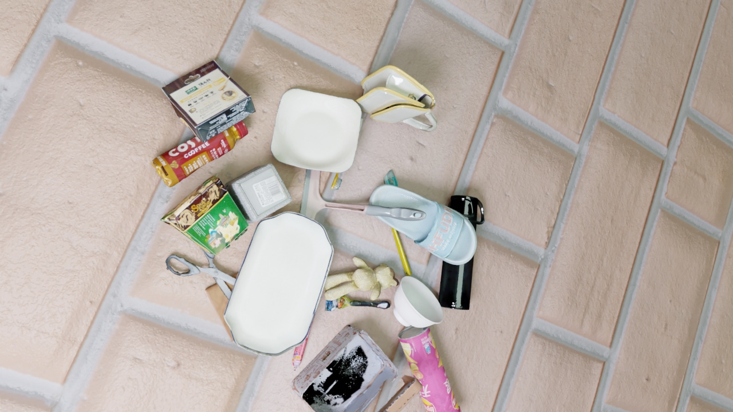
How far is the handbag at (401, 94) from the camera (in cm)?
104.6
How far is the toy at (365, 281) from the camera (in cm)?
105.6
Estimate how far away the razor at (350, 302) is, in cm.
107.6
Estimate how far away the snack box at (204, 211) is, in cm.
92.4
